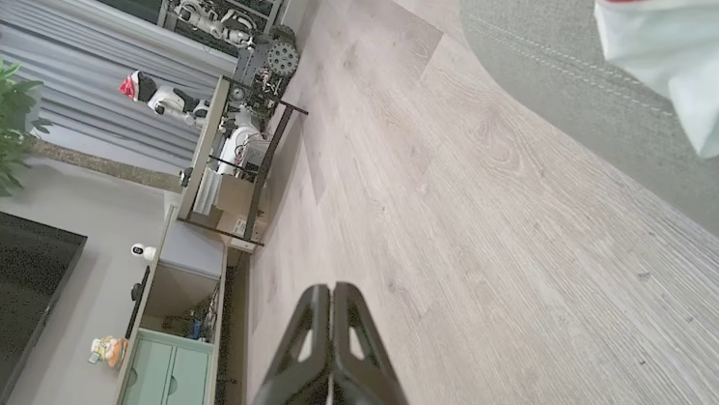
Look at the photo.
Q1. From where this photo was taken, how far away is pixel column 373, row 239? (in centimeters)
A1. 127.8 cm.

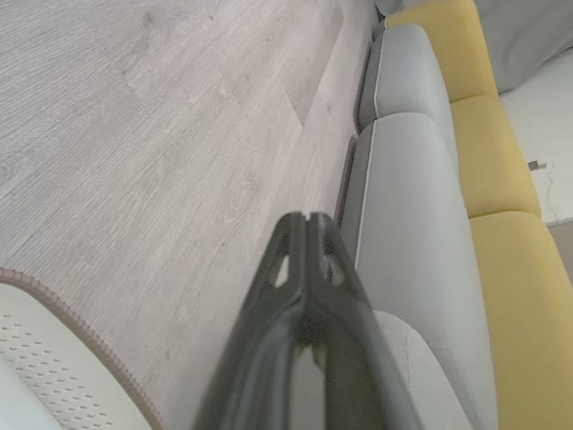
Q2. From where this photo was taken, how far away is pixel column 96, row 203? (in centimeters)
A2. 66.5 cm.

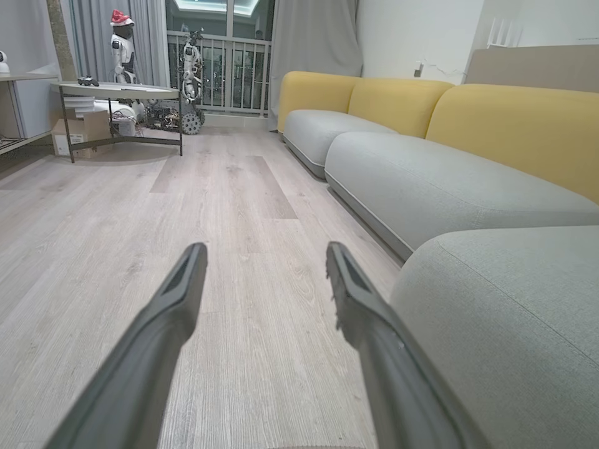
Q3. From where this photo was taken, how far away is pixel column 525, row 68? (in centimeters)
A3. 158.2 cm.

